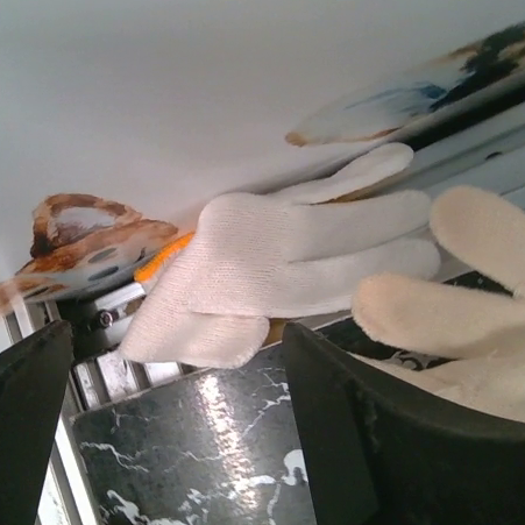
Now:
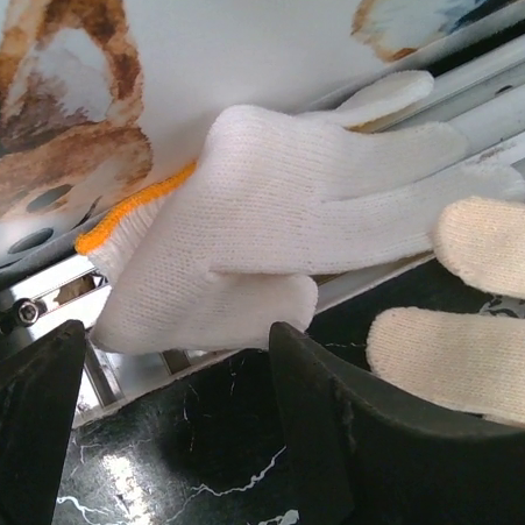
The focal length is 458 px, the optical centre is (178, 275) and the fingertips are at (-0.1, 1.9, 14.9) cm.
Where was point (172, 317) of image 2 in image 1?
[166, 341]
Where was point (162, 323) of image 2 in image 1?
[159, 344]
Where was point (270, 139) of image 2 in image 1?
[243, 219]
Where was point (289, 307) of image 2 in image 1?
[244, 342]
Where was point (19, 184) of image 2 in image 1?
[75, 255]
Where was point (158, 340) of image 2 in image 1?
[156, 355]
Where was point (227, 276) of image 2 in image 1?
[205, 316]
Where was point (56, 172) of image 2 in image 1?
[99, 246]
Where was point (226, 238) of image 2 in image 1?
[204, 291]
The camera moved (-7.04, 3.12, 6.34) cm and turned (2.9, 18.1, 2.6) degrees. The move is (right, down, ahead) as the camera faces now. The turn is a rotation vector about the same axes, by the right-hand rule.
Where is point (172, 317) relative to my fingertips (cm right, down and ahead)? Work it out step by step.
Same point in image 1: (166, 341)
Lens distortion: small
Without the rotation = (166, 341) rotated by (-2.9, -18.1, -2.6) degrees = (18, 374)
Disparity in x = 18 − 172 = -154 px
Pixels from centre = 18 − 178 = -160 px
Depth = (focal length × move right − pixels from centre × move ahead) / disparity = (458 × (-7.04) − (-160) × 6.34) / (-154) = (-3224.32 − (-1014.4)) / (-154) = -2209.92 / (-154) = 14.4 cm
Right of the camera = (x − centre x) × depth / focal length = (172 − 178) × 14.4 / 458 = -0.2 cm
Down from the camera = (y − centre y) × depth / focal length = (317 − 275) × 14.4 / 458 = 1.3 cm
From the fingertips = (right, down, depth) − fingertips = (-0.2, 1.3, 14.4) − (-0.1, 1.9, 14.9) = (-0.1, -0.6, -0.5) cm
Between the fingers? yes
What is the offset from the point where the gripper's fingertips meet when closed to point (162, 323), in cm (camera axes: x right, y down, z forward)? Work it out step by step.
Same point in image 1: (159, 344)
Lens distortion: small
Without the rotation = (159, 344) rotated by (-2.9, -18.1, -2.6) degrees = (10, 378)
Disparity in x = 10 − 162 = -152 px
Pixels from centre = 10 − 178 = -168 px
Depth = (focal length × move right − pixels from centre × move ahead) / disparity = (458 × (-7.04) − (-168) × 6.34) / (-152) = (-3224.32 − (-1065.12)) / (-152) = -2159.2 / (-152) = 14.2 cm
Right of the camera = (x − centre x) × depth / focal length = (162 − 178) × 14.2 / 458 = -0.5 cm
Down from the camera = (y − centre y) × depth / focal length = (323 − 275) × 14.2 / 458 = 1.5 cm
From the fingertips = (right, down, depth) − fingertips = (-0.5, 1.5, 14.2) − (-0.1, 1.9, 14.9) = (-0.4, -0.4, -0.7) cm
Between the fingers? yes
